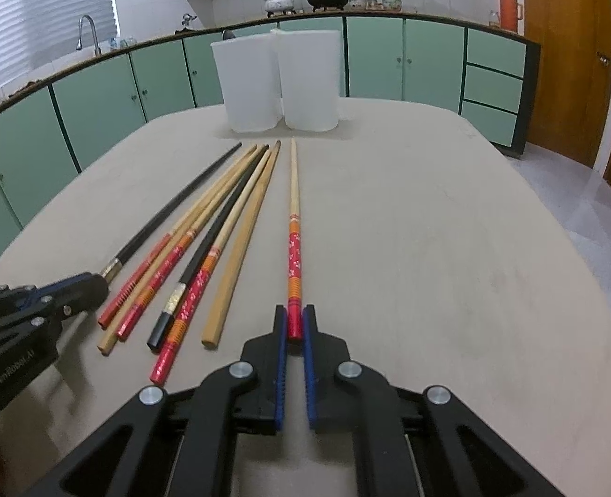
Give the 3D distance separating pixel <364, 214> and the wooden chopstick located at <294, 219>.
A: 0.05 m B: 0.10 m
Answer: A: 0.05 m
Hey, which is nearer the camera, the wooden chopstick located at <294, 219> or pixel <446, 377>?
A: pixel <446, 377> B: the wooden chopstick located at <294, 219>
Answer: A: pixel <446, 377>
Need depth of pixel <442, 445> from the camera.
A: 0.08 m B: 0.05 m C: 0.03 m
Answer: B: 0.05 m
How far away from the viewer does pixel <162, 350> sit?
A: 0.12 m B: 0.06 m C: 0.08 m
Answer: A: 0.12 m
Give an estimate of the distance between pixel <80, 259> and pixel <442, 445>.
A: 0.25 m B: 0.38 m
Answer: A: 0.25 m
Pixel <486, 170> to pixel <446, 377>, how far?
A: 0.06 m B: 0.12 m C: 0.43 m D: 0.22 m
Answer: D: 0.22 m
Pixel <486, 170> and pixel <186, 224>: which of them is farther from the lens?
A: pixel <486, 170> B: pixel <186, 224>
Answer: A: pixel <486, 170>
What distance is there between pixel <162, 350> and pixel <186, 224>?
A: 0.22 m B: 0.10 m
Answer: B: 0.10 m
